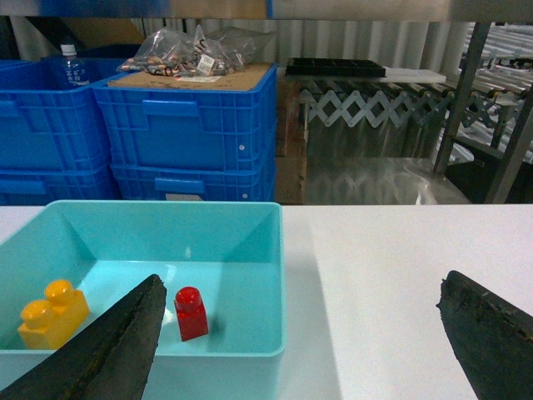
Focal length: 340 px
the red block grasp width: 3.1 cm
point-to-point distance the expanding metal conveyor–the red block: 140.4 cm
